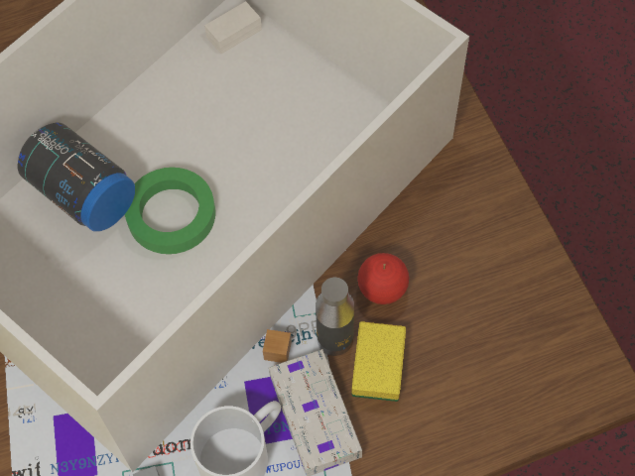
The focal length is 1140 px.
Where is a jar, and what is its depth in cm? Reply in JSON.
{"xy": [75, 177], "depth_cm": 138.3}
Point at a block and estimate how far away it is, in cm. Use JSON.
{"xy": [233, 27], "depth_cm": 157.6}
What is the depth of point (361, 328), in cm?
136.9
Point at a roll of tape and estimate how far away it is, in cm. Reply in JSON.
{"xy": [183, 235], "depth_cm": 143.1}
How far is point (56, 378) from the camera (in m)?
1.17
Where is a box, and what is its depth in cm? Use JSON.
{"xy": [315, 413], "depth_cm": 131.9}
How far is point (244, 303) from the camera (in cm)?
127.4
